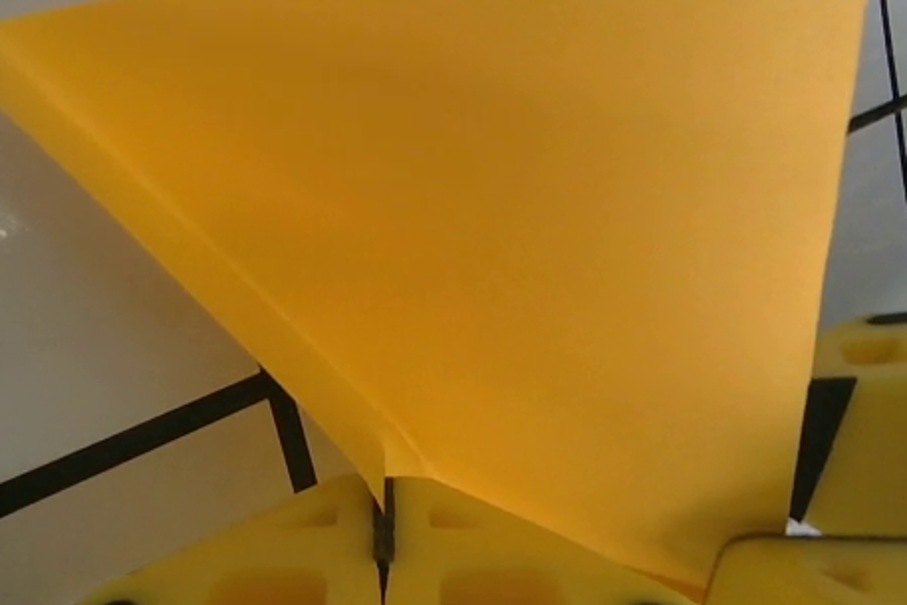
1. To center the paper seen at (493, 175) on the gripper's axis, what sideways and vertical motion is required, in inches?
Right 0.4 inches, up 1.6 inches
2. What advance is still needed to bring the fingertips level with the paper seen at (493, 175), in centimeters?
0.9 centimeters
